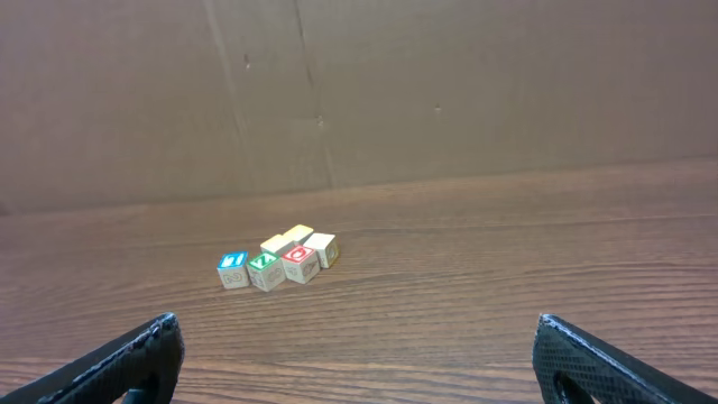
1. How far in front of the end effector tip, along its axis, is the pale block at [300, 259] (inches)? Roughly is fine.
11 inches in the pointing direction.
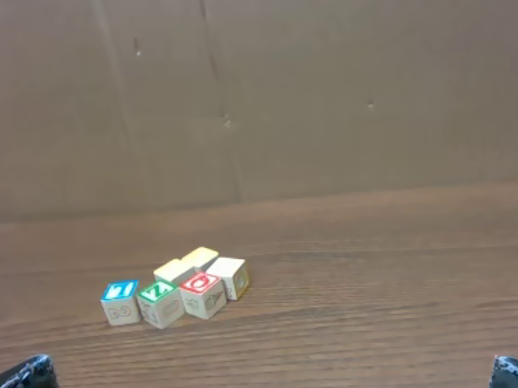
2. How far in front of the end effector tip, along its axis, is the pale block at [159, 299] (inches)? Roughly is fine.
10 inches in the pointing direction.
